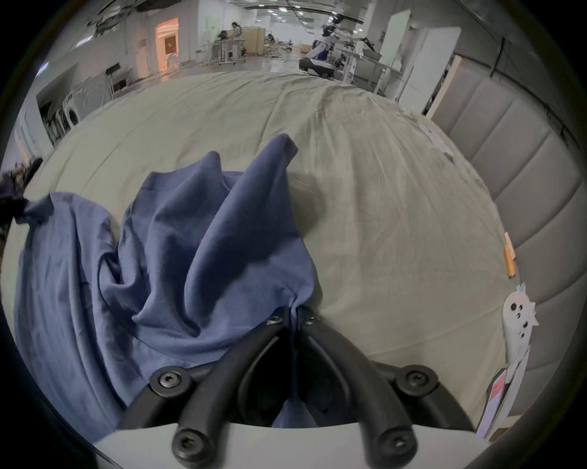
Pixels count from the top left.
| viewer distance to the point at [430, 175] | 21.4 centimetres |
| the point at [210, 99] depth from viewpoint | 24.2 centimetres |
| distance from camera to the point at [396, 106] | 44.2 centimetres |
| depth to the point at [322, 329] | 7.9 centimetres |
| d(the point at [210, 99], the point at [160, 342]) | 37.9 centimetres |
